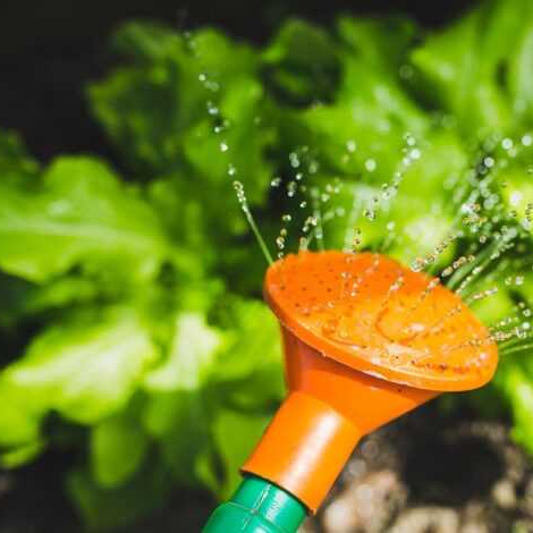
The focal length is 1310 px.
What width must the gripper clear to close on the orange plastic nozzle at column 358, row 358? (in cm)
Approximately 8 cm

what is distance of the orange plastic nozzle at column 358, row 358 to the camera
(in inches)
Approximately 16 in

